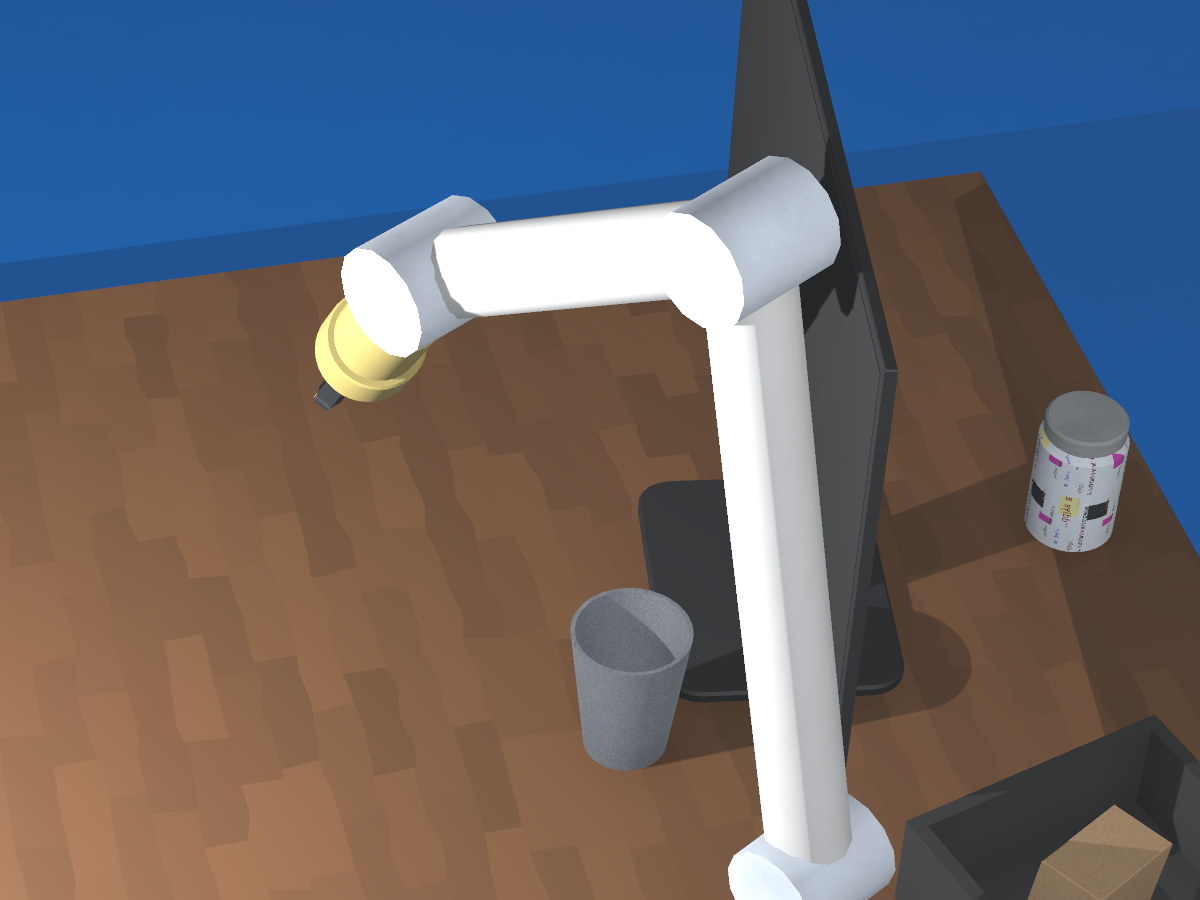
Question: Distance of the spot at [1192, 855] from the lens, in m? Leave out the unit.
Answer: 2.21

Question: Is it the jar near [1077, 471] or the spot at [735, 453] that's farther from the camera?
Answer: jar near [1077, 471]

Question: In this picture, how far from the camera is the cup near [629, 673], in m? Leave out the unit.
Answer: 2.18

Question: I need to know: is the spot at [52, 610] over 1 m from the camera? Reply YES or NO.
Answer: YES

